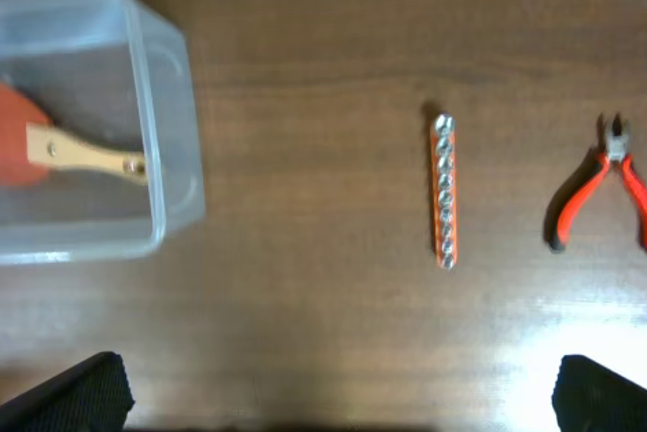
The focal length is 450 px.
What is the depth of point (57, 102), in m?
0.413
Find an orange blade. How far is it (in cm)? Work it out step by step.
Position in the image: (8, 110)
Edges: (13, 88), (18, 186)
Size in the image = √((18 - 13)² + (186 - 88)²) = 98 px
Real size ≈ 8.9 cm
Depth = focal length × real size / size in the image = 450 × 8.9 / 98 = 40.9 cm
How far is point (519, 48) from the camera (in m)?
0.346
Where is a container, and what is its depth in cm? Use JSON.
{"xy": [58, 35], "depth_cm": 38.4}
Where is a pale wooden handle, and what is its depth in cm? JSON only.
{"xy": [58, 150], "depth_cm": 39.5}
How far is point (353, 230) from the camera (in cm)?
38.7
